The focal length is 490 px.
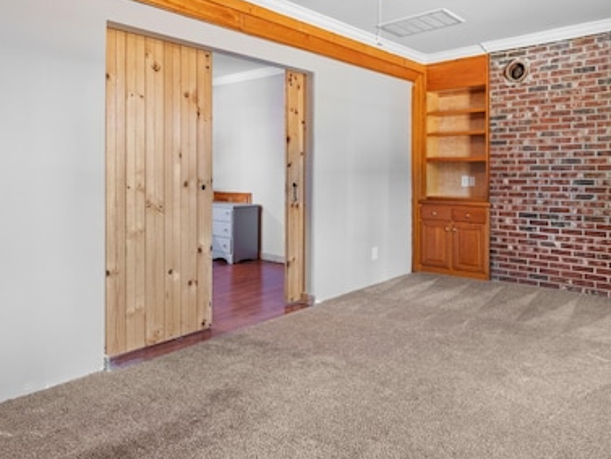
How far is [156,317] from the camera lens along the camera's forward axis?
3.59 m

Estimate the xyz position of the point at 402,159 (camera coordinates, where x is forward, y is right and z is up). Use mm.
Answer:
(5556, 1140, 813)

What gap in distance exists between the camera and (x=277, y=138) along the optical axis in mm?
6822

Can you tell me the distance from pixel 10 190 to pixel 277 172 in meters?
4.30

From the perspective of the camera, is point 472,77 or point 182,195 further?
point 472,77

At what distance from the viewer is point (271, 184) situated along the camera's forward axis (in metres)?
6.97

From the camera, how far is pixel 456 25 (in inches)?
174

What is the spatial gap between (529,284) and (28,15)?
4726 millimetres

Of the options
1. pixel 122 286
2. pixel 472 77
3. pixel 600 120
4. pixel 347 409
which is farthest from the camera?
pixel 472 77

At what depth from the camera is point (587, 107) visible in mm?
4432

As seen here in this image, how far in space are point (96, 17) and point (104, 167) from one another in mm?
884

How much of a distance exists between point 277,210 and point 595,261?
4036 millimetres

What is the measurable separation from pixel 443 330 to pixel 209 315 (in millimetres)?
1786

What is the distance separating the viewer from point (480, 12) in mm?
4051

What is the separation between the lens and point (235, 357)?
10.7ft

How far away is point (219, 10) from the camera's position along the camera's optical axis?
359cm

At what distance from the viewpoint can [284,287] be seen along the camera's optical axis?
488cm

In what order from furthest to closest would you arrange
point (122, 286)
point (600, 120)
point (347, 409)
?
point (600, 120) > point (122, 286) > point (347, 409)

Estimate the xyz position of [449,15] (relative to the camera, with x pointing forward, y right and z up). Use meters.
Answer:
(4.15, 1.29, 1.91)

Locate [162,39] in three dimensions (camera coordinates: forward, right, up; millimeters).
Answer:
(3430, -959, 1306)

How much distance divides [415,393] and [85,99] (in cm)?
249

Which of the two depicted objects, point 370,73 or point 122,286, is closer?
point 122,286

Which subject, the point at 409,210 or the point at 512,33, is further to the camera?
the point at 409,210
